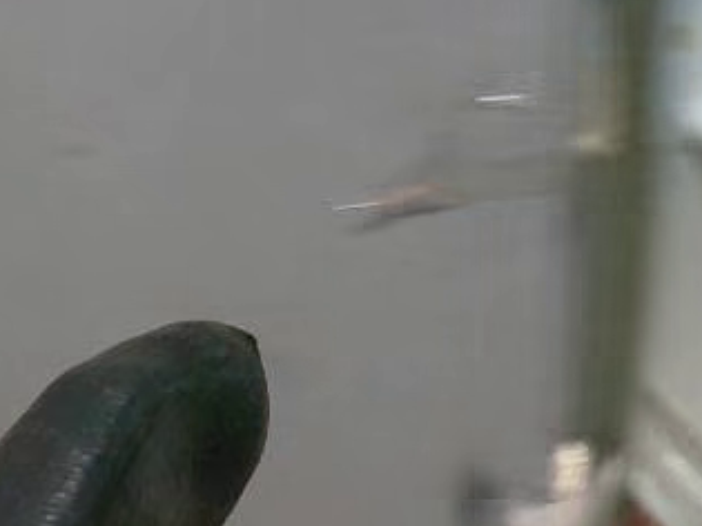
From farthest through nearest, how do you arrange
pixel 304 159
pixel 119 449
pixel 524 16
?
pixel 304 159
pixel 524 16
pixel 119 449

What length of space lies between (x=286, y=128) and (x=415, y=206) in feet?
0.11

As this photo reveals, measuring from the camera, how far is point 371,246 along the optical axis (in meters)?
0.23

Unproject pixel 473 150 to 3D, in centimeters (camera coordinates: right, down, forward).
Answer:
(2.7, -2.5, 20.2)

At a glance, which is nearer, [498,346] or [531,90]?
[531,90]

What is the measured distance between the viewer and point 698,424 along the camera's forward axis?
2.309 ft

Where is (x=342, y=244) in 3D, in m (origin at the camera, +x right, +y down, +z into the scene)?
(-0.002, -0.005, 0.233)

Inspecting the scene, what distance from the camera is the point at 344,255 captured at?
0.769ft

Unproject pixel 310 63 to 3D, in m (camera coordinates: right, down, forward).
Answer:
(-0.008, -0.043, 0.205)

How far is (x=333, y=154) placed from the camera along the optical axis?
0.22 metres

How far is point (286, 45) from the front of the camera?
0.20m

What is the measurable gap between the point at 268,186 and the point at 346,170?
0.02 metres

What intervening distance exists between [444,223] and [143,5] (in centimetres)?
8.2

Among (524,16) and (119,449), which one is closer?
(119,449)

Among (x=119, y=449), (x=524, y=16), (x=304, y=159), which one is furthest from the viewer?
(x=304, y=159)

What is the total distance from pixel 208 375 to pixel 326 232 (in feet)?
0.47

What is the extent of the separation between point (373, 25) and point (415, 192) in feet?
0.13

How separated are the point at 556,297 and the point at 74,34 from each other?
5.07 inches

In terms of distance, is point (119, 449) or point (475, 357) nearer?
point (119, 449)

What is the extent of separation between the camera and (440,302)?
9.14 inches

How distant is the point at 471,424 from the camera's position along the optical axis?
0.839ft

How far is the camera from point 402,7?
0.620 ft

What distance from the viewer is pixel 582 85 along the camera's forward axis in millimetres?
186
